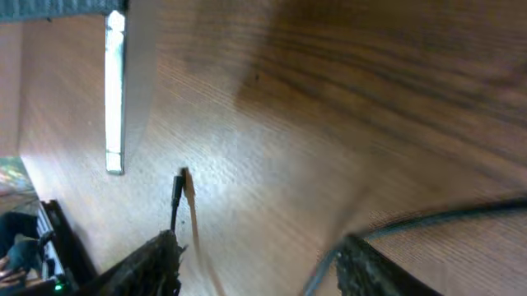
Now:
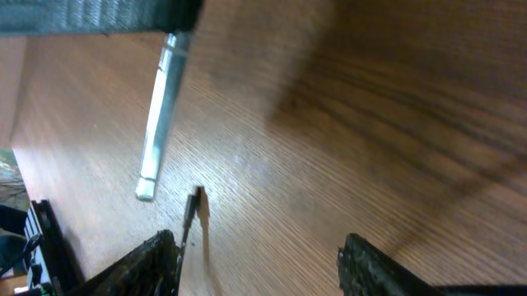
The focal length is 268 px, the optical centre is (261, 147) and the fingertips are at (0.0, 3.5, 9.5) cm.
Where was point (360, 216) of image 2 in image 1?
[321, 177]
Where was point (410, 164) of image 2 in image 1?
[358, 121]
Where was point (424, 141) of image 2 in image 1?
[368, 97]
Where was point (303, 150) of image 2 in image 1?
[268, 121]
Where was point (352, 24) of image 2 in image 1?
out of view
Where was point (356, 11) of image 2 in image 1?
out of view
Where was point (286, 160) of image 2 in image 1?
[254, 132]
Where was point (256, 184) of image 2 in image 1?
[232, 158]
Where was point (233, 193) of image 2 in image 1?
[213, 170]
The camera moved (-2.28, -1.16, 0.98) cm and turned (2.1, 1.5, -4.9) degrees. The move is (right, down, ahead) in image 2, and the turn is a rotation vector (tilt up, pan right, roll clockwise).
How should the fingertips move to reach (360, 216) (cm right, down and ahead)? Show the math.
Match in image 1: (321, 177)
Lens distortion: small
Without the rotation = (321, 177) rotated by (-2.1, -1.5, 4.9) degrees = (311, 192)
Shift in x = 311 - 360 = -49 px
Pixels from centre = 311 - 261 = 50 px
Depth = (focal length × move right - pixels from centre × move ahead) / shift = (268 × (-2.28) - 50 × 0.98) / (-49) = (-611.04 - 49) / (-49) = -660.04 / (-49) = 13.5 cm
Right of the camera = (x - centre x) × depth / focal length = (360 - 261) × 13.5 / 268 = 5.0 cm
Down from the camera = (y - centre y) × depth / focal length = (216 - 147) × 13.5 / 268 = 3.5 cm
From the fingertips = (right, down, depth) - fingertips = (5.0, 3.5, 13.5) - (0.0, 3.5, 9.5) = (5.0, 0.0, 4.0) cm
Between the fingers? no
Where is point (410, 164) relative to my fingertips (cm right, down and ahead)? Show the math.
Match in image 1: (358, 121)
Lens distortion: small
Without the rotation = (358, 121) rotated by (-2.1, -1.5, 4.9) degrees = (351, 139)
Shift in x = 351 - 410 = -59 px
Pixels from centre = 351 - 261 = 90 px
Depth = (focal length × move right - pixels from centre × move ahead) / shift = (268 × (-2.28) - 90 × 0.98) / (-59) = (-611.04 - 88.2) / (-59) = -699.24 / (-59) = 11.9 cm
Right of the camera = (x - centre x) × depth / focal length = (410 - 261) × 11.9 / 268 = 6.6 cm
Down from the camera = (y - centre y) × depth / focal length = (164 - 147) × 11.9 / 268 = 0.8 cm
From the fingertips = (right, down, depth) - fingertips = (6.6, 0.8, 11.9) - (0.0, 3.5, 9.5) = (6.6, -2.7, 2.4) cm
Between the fingers? no
